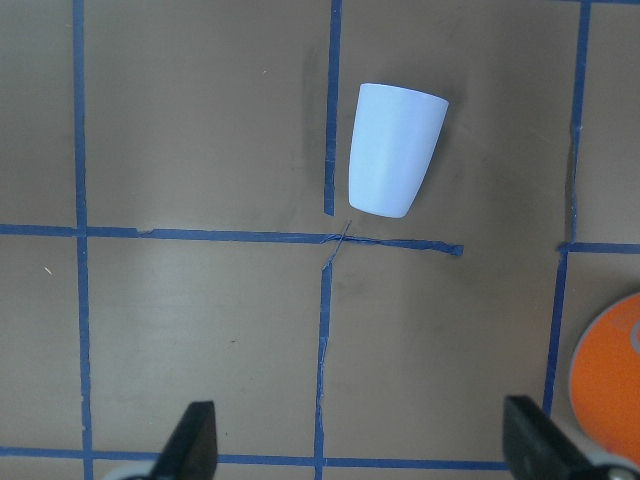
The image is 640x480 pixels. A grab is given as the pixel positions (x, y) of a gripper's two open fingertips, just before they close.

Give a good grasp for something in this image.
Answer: [[340, 145], [438, 166]]

